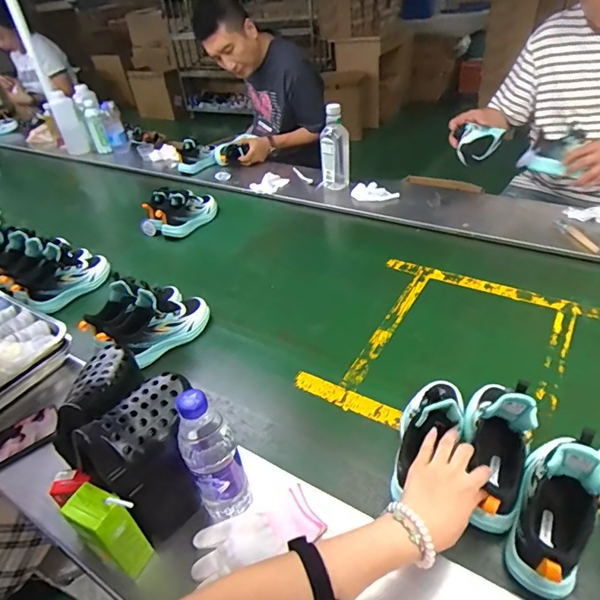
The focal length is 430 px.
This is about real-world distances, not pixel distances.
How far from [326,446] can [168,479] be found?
0.376 m

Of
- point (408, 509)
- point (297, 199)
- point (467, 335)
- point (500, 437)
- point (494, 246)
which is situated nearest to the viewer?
point (408, 509)

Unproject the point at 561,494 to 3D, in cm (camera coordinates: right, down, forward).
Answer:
(33.6, 24.9, 55.3)

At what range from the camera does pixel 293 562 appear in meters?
0.409

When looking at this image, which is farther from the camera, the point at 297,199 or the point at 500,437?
the point at 297,199

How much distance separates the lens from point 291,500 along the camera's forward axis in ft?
1.872

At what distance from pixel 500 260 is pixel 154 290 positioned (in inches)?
31.96

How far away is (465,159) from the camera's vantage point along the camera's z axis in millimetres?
1088

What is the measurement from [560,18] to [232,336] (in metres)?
1.245

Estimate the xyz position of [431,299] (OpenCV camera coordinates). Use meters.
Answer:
(0.285, -0.001, 0.934)

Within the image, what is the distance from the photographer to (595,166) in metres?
1.006

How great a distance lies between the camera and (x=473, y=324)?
866mm

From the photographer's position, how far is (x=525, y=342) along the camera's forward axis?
2.634 ft

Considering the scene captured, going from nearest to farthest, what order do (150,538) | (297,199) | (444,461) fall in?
(444,461)
(150,538)
(297,199)

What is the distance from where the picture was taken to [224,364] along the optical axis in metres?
0.831

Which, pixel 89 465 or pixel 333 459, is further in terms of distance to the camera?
pixel 333 459

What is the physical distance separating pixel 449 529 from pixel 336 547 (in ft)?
0.400

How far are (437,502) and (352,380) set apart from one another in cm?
32.4

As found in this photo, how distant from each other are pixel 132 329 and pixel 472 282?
719 millimetres

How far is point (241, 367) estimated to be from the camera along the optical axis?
82.7 centimetres

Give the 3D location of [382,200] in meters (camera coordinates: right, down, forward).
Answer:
(0.241, -0.292, 1.261)

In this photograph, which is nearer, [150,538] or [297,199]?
[150,538]

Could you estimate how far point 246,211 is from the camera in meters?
1.284
